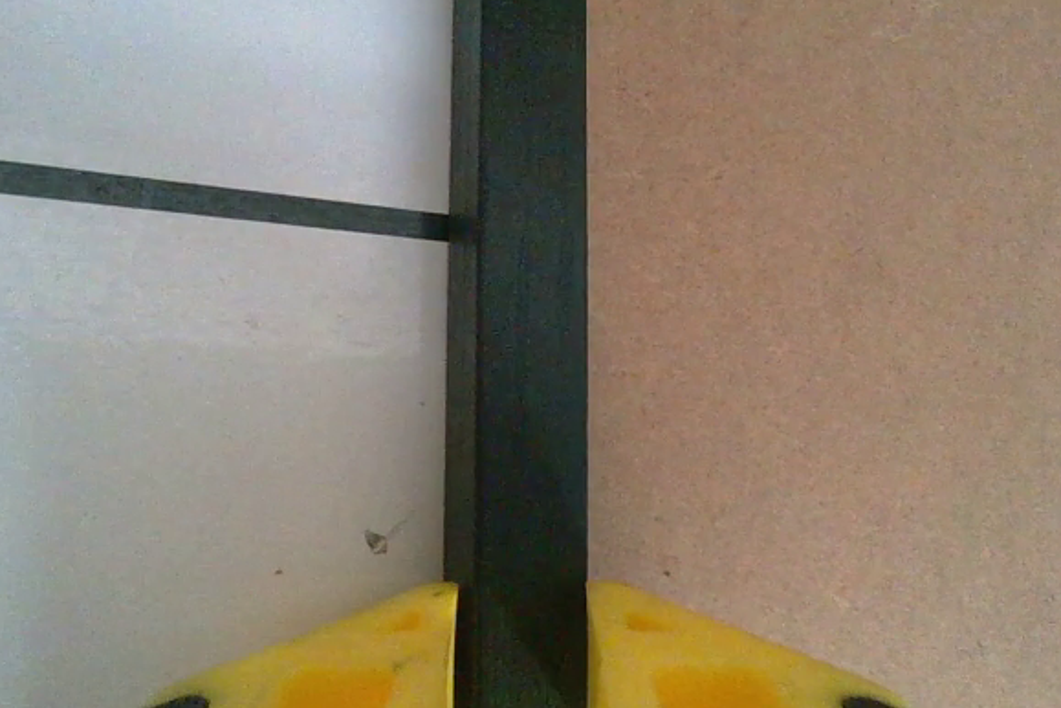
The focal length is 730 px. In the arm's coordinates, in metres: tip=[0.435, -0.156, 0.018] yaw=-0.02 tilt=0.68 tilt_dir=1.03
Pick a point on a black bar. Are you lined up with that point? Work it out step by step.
Black bar: at (66, 188)
Spot straight below the gripper: (520, 620)
Error right in the image: about -0.056 m
Error up in the image: about 0.054 m
Image right, in the arm's axes = (cos(yaw), sin(yaw)) = (cos(-0.02), sin(-0.02)) = (1.000, -0.020)
Image up, in the arm's axes = (-sin(yaw), cos(yaw)) = (0.020, 1.000)
Move = error right * image right + error up * image up = -0.056 * (1.000, -0.020) + 0.054 * (0.020, 1.000) = (-0.055, 0.055) m
Target = tip + move = (0.435, -0.156) + (-0.055, 0.055) = (0.380, -0.101) m
Distance to move = sqrt((-0.055)^2 + 0.055^2) = 0.078 m
Lined up (within 0.02 m)? 0.078 >= 0.02, so no
